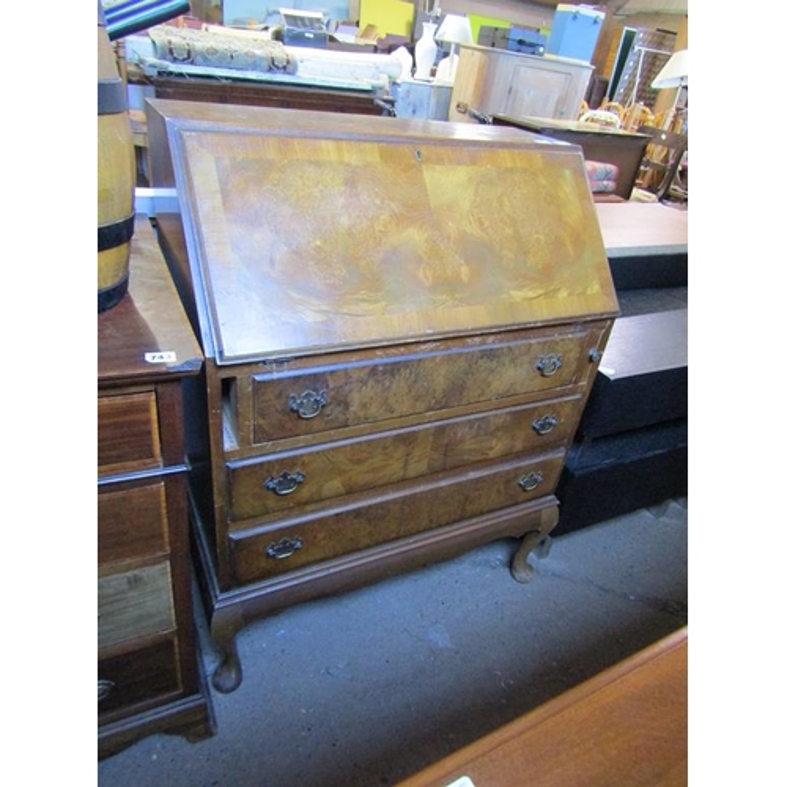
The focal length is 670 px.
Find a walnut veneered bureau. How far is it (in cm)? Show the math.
Pixel: (375, 340)
Endpoints: (229, 690), (403, 123)
Span in pixels = sqrt((403 - 229)^2 + (690 - 123)^2) = 593 px
Real span: about 98.0 cm
Distance = focal length * real span / span in pixels = 670 * 98.0 / 593 = 110.7 cm
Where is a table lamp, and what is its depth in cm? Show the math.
Pixel: (452, 36)
Endpoints: (444, 81), (458, 14)
Span in pixels = sqrt((458 - 444)^2 + (81 - 14)^2) = 68 px
Real span: about 42.0 cm
Distance = focal length * real span / span in pixels = 670 * 42.0 / 68 = 413.8 cm
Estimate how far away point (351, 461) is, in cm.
114.6
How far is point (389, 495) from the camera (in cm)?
124.3
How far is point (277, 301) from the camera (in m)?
0.962
